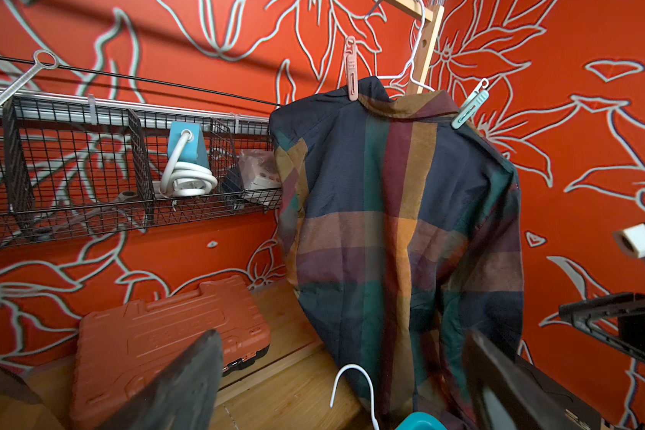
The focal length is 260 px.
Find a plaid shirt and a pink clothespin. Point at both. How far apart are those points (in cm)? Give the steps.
Plaid shirt: at (402, 211), depth ≈ 36.2 cm
Pink clothespin: at (351, 69), depth ≈ 34.0 cm
Offset in the image plane ≈ 19.1 cm
Depth offset = 36.2 − 34.0 = 2.2 cm
Straight-line distance = √(offset in the image plane² + depth offset²) = √(19.1² + 2.2²) = 19.2 cm
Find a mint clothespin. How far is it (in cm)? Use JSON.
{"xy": [469, 105], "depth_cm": 36.2}
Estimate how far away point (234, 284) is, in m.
0.576
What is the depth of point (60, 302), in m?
0.423
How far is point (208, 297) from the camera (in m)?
0.527
